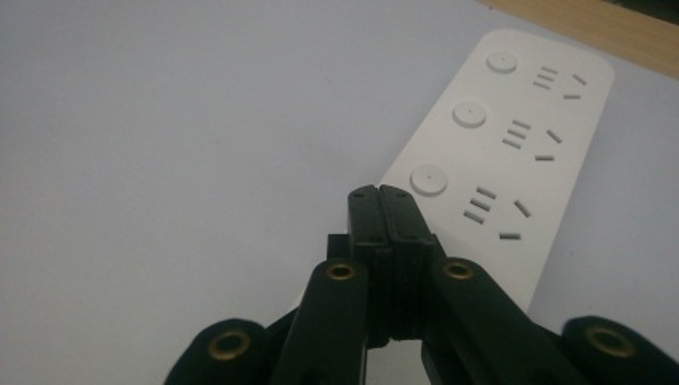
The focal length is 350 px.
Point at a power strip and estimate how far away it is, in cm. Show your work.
Position in the image: (487, 166)
Endpoints: (418, 129), (573, 187)
Size in the image = √((573 − 418)² + (187 − 129)²) = 165 px
Real size ≈ 6.8 cm
Distance from the camera = focal length × real size ÷ size in the image = 350 × 6.8 ÷ 165 = 14.4 cm
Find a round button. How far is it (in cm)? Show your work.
Position in the image: (428, 177)
Endpoints: (416, 168), (440, 191)
Size in the image = √((440 − 416)² + (191 − 168)²) = 33 px
Real size ≈ 1.4 cm
Distance from the camera = focal length × real size ÷ size in the image = 350 × 1.4 ÷ 33 = 14.8 cm
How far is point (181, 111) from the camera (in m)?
0.220
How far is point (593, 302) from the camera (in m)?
0.146
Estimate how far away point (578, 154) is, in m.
0.149
